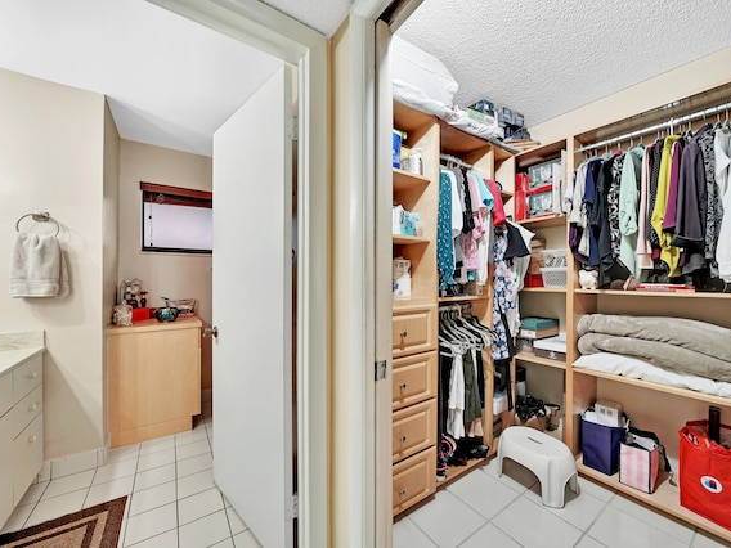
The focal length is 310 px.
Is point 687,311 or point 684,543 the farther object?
point 687,311

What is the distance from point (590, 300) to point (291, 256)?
80.9 inches

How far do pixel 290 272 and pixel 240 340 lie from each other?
0.54 m

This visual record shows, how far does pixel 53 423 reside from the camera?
1980mm

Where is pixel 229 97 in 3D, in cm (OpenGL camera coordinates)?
(-91, 119, -213)

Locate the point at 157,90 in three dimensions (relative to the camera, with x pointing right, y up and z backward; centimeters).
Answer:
(-133, 118, -205)

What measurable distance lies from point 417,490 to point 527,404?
1.14 m

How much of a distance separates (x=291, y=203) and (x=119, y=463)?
226 centimetres

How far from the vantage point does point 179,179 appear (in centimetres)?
296

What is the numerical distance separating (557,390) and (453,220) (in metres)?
1.62

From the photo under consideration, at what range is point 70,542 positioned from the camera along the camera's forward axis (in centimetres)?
150

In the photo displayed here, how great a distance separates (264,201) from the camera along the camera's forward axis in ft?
4.32

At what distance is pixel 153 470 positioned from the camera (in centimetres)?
207

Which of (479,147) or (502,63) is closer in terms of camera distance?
(502,63)

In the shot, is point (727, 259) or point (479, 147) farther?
point (479, 147)

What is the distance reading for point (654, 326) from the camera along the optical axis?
1.64m

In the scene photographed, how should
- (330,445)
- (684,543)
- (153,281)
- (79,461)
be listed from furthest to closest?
1. (153,281)
2. (79,461)
3. (684,543)
4. (330,445)

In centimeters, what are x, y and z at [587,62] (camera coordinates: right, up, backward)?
(130, 124, -175)

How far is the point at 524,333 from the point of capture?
226 centimetres

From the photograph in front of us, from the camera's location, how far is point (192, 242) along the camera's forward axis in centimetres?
311

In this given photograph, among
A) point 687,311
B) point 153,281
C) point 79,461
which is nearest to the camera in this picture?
point 687,311

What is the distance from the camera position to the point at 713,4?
1332 mm

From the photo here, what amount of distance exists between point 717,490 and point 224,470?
2.47 metres
